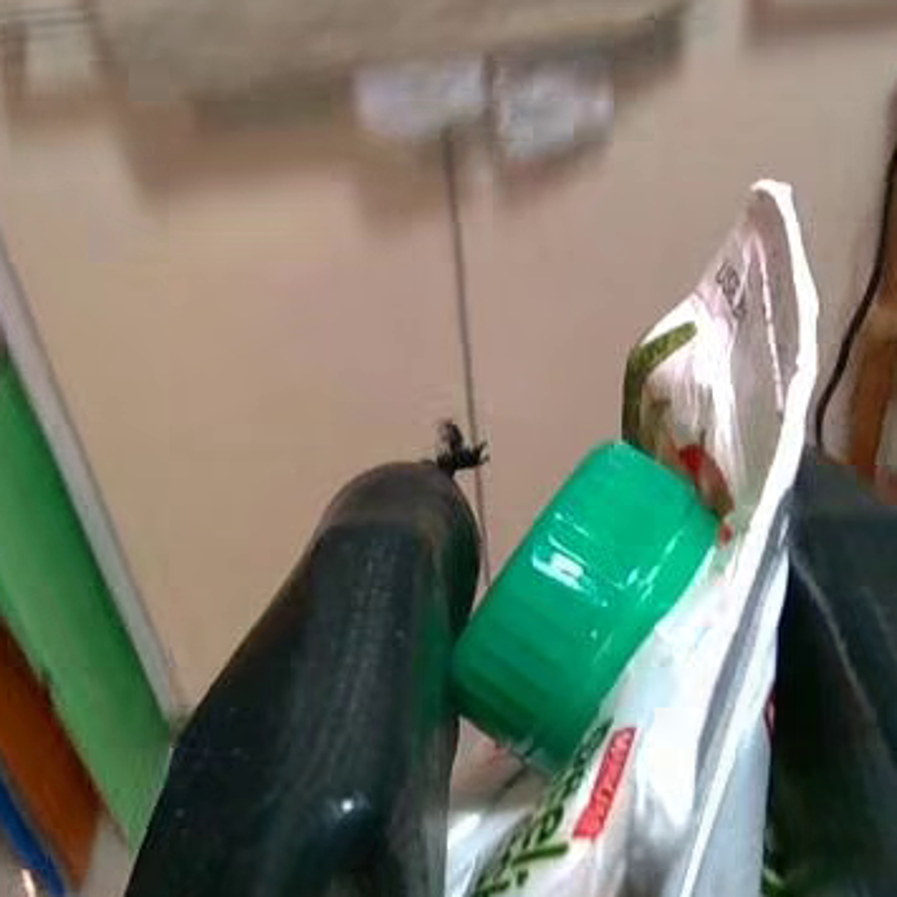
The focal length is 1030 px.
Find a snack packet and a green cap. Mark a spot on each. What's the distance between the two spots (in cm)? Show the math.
Snack packet: pixel (625, 857), depth ≈ 6.4 cm
Green cap: pixel (620, 547), depth ≈ 7.9 cm
Offset across the image ≈ 1.7 cm
Depth offset = 7.9 − 6.4 = 1.5 cm
Total distance = √(offset across the image² + depth offset²) = √(1.7² + 1.5²) = 2.3 cm
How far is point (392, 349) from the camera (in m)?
0.72
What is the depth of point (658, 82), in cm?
62.7
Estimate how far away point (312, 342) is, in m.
0.70
